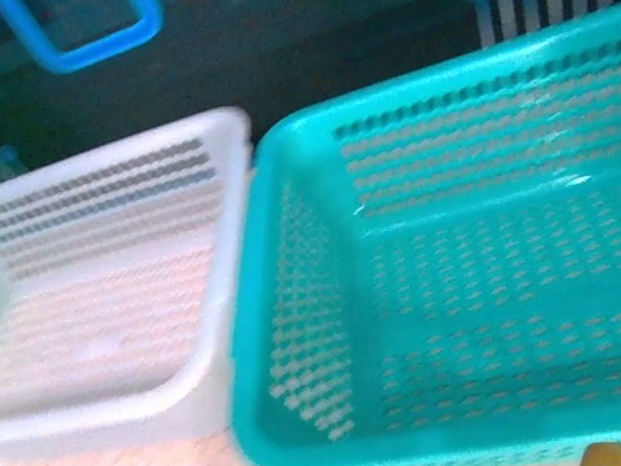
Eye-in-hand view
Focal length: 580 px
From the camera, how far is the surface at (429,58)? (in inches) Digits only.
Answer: 20.8
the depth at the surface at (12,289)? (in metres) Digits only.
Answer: 0.560
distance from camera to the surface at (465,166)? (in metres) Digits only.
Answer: 0.423
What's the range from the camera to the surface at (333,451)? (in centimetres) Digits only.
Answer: 23.2
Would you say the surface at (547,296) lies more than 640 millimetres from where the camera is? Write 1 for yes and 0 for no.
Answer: 0
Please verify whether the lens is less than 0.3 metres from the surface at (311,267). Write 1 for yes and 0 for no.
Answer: 0
